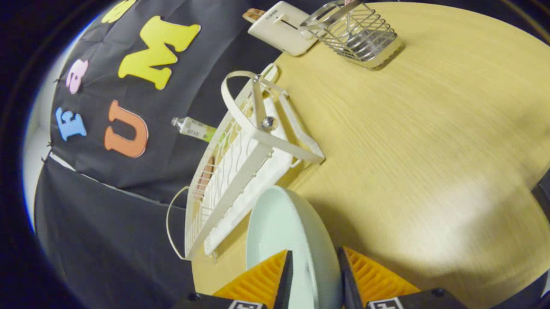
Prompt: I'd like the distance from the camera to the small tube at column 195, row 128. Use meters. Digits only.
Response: 0.580

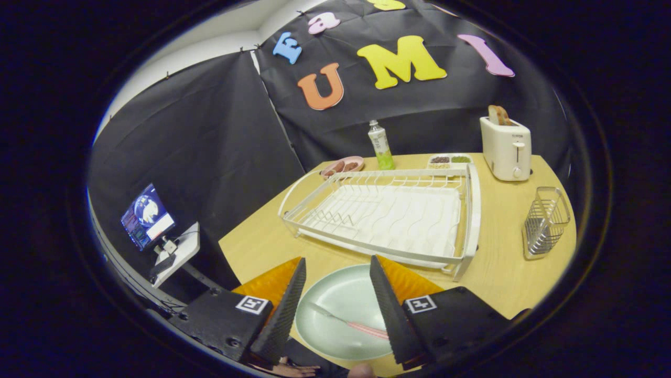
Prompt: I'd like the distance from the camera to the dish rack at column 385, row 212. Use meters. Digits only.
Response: 0.375

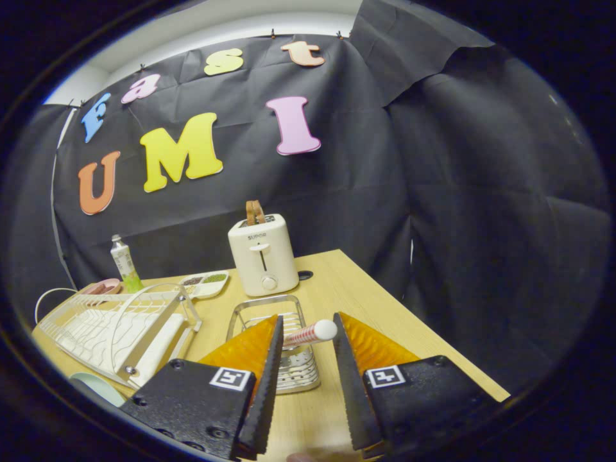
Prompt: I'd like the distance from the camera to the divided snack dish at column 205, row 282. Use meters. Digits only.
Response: 0.477

